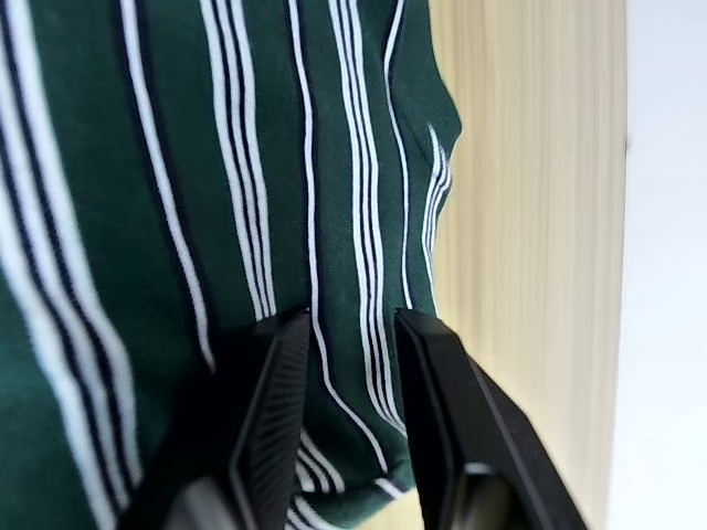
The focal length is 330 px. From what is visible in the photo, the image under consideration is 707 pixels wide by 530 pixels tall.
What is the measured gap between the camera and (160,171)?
70 mm

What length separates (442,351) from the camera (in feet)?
0.227

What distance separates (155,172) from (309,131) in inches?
1.82

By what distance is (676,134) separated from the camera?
44.6 cm

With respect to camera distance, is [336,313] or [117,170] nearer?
[117,170]

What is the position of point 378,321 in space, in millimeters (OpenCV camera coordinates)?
(9, 14, 122)

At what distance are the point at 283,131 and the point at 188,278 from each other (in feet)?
0.156

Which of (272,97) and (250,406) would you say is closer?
(250,406)

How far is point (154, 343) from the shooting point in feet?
0.234

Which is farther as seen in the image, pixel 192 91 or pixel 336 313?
pixel 336 313

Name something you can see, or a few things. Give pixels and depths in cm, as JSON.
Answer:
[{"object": "striped cloth", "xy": [132, 166], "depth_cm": 6.5}]

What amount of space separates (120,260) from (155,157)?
22 mm

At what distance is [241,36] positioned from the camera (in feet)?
0.261

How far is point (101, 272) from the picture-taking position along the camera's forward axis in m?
0.063

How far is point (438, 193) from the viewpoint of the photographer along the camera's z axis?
0.144 metres

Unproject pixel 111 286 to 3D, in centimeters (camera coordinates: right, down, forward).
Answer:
(-4.7, 0.0, 6.5)

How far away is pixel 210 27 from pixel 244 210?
0.040 m

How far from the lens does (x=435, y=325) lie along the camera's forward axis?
0.271 feet
